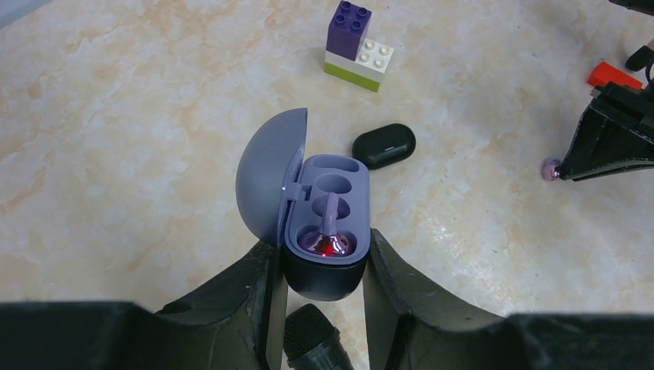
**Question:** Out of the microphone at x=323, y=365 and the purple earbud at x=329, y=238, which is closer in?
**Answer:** The purple earbud.

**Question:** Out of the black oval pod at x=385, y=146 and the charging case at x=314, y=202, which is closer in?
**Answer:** The charging case.

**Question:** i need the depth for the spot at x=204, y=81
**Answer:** 16.2 inches.

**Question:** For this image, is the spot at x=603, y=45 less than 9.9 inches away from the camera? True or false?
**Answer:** False.

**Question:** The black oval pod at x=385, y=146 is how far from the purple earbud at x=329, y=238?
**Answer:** 10.6 inches.

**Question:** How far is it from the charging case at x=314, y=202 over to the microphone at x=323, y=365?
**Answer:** 8.5 inches.

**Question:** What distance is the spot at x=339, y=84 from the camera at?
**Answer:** 16.5 inches.

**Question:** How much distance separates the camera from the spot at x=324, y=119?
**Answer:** 16.0 inches.

